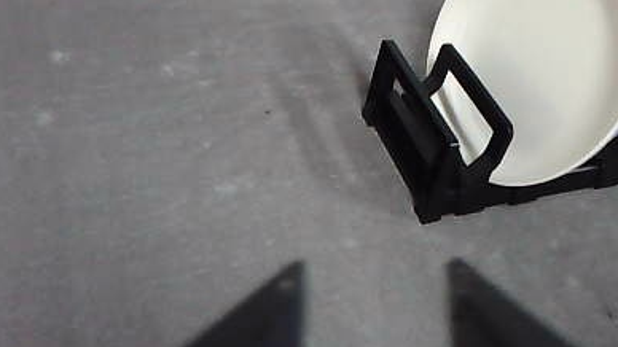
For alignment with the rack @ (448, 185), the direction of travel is right.
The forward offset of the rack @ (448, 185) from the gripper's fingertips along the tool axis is 35.4 centimeters.
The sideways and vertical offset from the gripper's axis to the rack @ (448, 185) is 5.1 centimeters right and 13.9 centimeters down.
